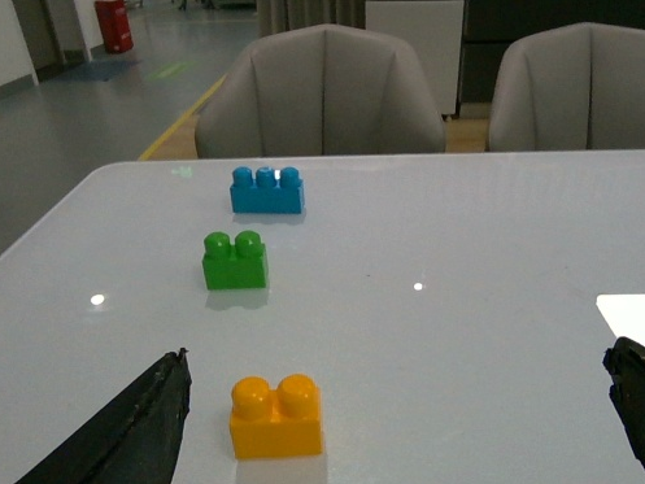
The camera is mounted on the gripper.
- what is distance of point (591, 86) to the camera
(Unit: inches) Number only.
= 39.3
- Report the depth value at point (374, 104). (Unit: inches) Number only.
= 39.4
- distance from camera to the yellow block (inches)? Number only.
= 14.1
